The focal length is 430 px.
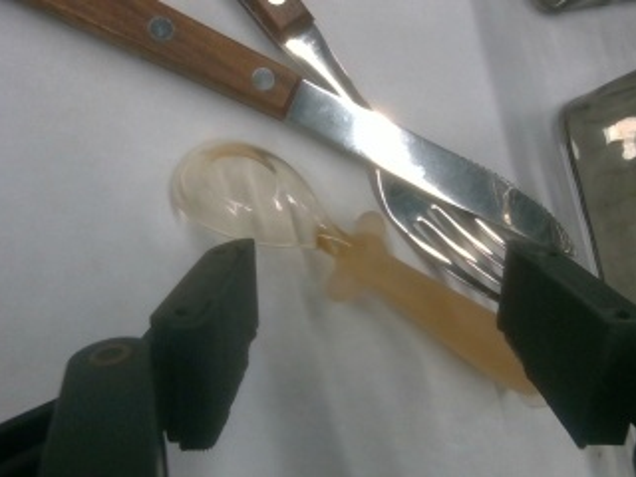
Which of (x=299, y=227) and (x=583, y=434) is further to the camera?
(x=299, y=227)

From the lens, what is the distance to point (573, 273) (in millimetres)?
76

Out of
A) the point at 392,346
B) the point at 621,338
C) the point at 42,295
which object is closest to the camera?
the point at 621,338

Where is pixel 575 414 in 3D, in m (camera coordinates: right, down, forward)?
(0.043, 0.029, 0.069)

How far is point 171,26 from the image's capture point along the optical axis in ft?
0.364

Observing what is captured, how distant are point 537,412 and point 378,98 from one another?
11.9 centimetres

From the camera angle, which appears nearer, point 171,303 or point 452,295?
point 171,303

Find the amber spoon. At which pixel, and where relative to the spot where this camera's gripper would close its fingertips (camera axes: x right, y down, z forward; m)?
(356, 261), offset (-0.004, 0.000, 0.005)

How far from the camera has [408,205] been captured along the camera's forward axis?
0.441ft

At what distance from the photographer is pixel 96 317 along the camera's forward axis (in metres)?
0.113

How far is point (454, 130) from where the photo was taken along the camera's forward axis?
5.61 inches

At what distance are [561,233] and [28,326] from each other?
16.0cm

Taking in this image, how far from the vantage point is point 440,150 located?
0.132 metres

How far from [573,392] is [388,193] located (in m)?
0.077

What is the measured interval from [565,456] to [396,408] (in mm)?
68

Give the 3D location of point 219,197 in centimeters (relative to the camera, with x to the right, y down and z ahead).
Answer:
(-2.7, -1.1, 12.1)

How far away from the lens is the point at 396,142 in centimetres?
12.9

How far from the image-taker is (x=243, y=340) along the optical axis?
8.3cm
